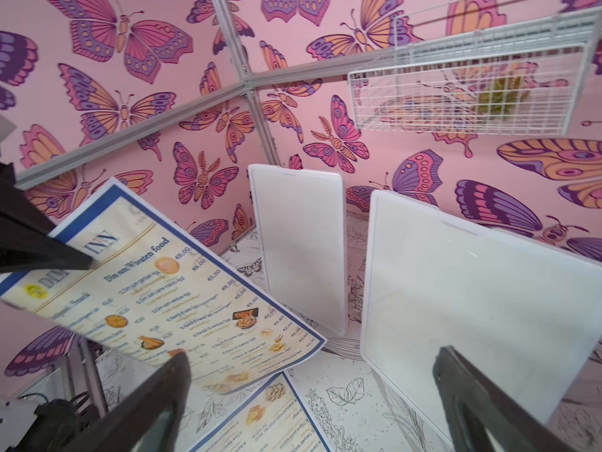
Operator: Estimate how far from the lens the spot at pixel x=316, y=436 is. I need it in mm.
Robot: About 403 mm.
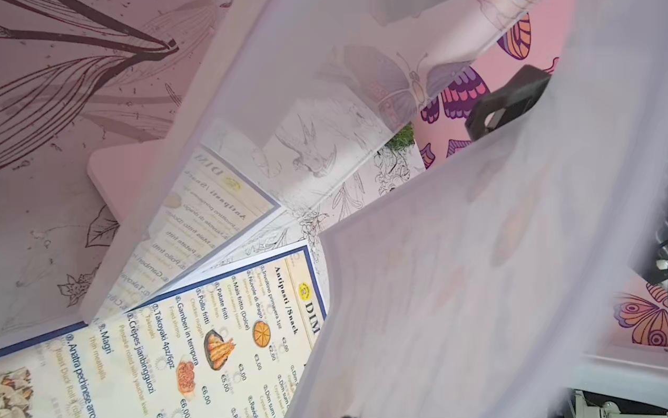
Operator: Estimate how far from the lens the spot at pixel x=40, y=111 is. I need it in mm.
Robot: About 259 mm.
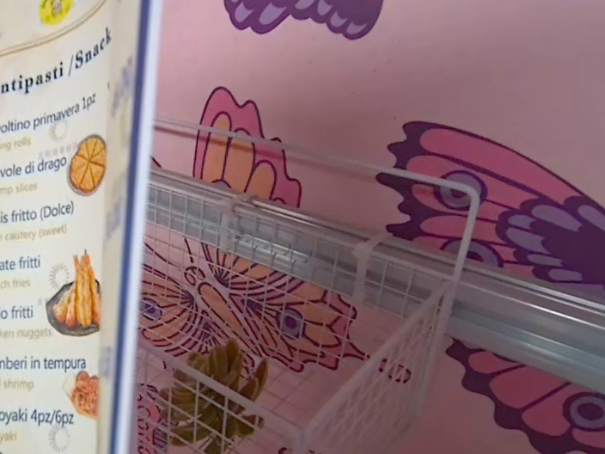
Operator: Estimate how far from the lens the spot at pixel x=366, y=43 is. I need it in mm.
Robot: About 363 mm.
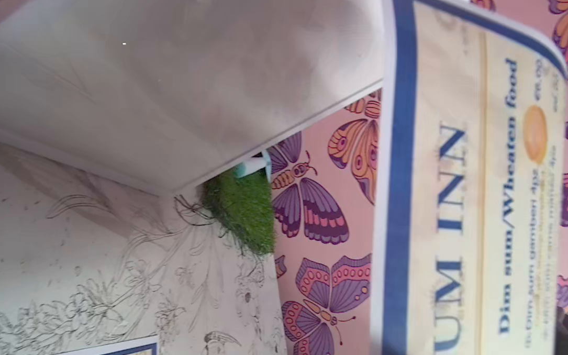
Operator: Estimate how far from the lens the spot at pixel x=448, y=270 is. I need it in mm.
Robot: About 105 mm.
